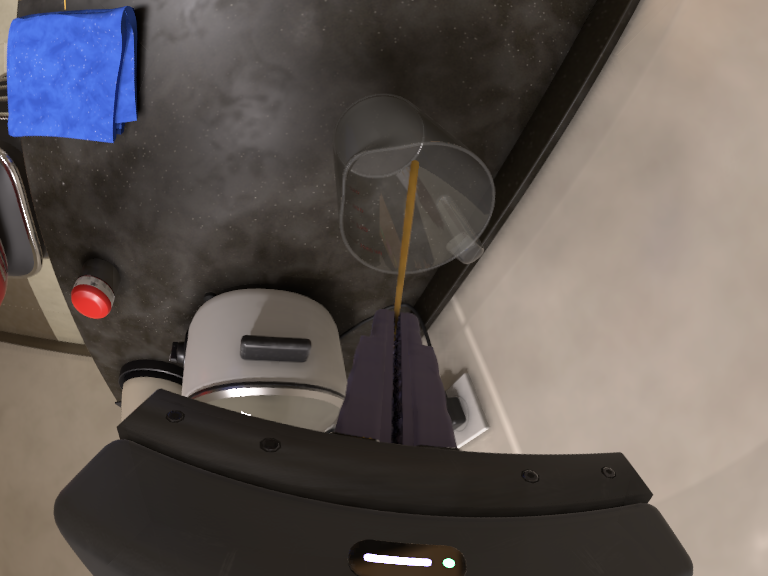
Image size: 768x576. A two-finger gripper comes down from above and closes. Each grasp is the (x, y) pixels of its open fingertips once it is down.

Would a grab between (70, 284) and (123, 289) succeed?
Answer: Yes

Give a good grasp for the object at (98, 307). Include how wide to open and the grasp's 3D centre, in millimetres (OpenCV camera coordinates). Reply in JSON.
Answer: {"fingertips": [[70, 275], [120, 300]], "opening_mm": 81, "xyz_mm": [-379, 0, 344]}

